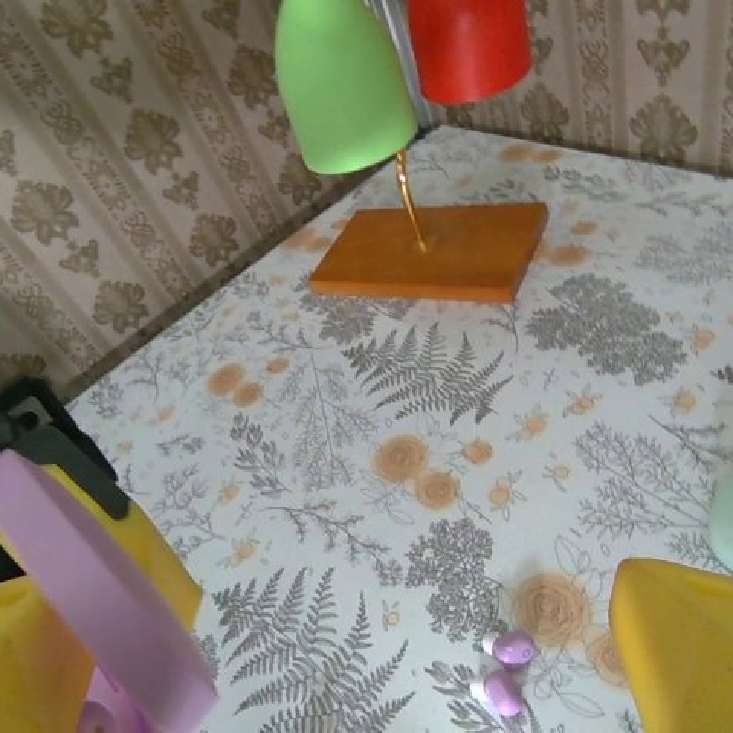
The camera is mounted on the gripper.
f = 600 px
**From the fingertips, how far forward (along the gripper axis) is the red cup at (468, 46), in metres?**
0.374 metres

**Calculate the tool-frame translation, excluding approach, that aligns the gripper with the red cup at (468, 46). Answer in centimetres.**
8.0 centimetres right / 9.8 centimetres up

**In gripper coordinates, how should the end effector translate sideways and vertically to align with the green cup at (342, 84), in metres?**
0.003 metres left / 0.074 metres up

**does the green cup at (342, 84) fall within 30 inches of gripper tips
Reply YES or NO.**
YES

